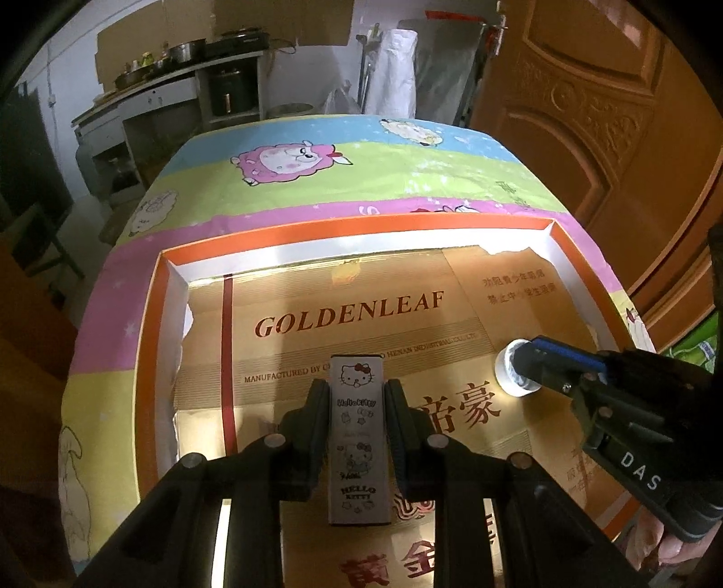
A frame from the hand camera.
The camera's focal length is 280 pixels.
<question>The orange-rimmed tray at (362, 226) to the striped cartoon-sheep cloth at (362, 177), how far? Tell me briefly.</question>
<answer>About 4.5 inches.</answer>
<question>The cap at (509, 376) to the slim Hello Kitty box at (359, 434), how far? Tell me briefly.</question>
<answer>About 3.2 inches.</answer>
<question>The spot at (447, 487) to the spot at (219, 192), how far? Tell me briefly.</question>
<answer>About 11.0 inches.</answer>
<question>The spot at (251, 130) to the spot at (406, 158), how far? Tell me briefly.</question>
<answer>About 9.3 inches.</answer>
